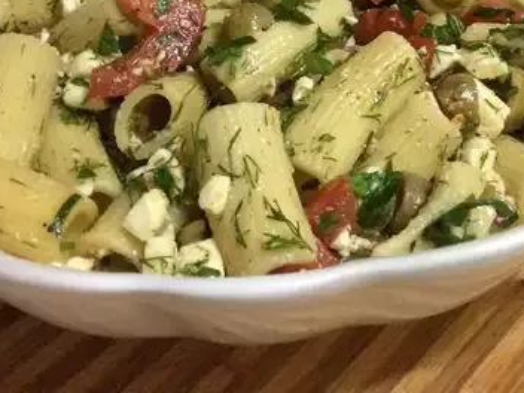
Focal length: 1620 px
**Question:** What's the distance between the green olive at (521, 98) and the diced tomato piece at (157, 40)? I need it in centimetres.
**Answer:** 9.8

